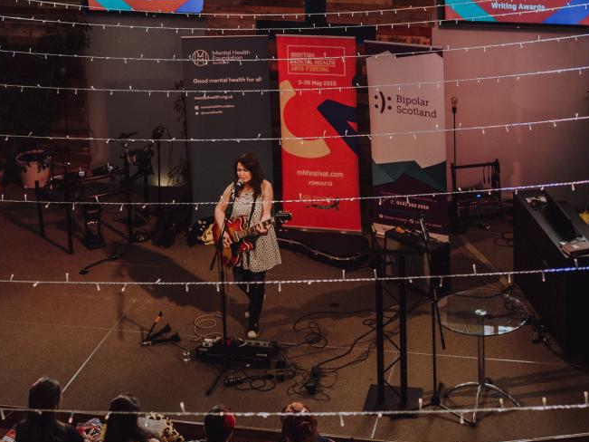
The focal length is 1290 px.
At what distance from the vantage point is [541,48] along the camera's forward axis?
1102 centimetres

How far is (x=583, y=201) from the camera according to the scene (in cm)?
1148

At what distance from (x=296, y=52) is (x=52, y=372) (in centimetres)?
341

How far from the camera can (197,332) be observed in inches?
356

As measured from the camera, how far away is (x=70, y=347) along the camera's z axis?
8.85m

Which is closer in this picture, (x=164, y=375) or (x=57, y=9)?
(x=164, y=375)

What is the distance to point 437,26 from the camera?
35.9ft

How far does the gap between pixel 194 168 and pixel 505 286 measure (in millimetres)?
2821

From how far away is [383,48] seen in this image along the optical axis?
10.2 metres

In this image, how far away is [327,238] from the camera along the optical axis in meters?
10.6

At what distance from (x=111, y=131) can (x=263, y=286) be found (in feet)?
12.6

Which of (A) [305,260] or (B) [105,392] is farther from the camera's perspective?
(A) [305,260]

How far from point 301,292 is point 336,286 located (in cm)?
28

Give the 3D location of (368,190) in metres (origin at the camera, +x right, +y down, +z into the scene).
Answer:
(0.65, -0.27, 11.42)

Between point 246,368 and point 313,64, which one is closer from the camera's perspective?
point 246,368

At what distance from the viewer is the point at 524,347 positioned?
8726 millimetres

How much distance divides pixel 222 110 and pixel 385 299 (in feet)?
7.28

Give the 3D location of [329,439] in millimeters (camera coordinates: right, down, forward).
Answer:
(177, 1103, 6540)

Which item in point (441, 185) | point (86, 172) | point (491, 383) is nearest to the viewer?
point (491, 383)

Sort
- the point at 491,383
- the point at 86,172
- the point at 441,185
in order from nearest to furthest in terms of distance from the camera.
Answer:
the point at 491,383, the point at 441,185, the point at 86,172

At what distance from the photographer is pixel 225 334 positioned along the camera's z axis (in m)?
8.32

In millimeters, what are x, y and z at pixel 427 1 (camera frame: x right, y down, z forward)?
(1096, -1814, 10732)

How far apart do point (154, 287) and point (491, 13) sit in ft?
11.8
